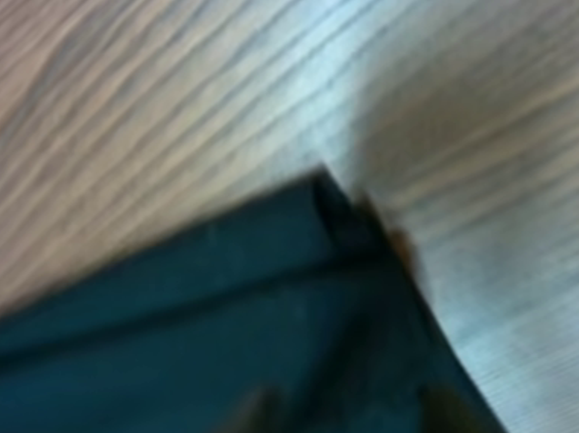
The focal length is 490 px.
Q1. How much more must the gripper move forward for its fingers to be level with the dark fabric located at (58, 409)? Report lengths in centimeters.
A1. 12.3 cm

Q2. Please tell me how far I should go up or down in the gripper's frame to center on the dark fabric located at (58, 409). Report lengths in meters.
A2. 0.126 m down

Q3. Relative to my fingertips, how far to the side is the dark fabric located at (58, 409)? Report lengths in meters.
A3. 0.156 m to the left

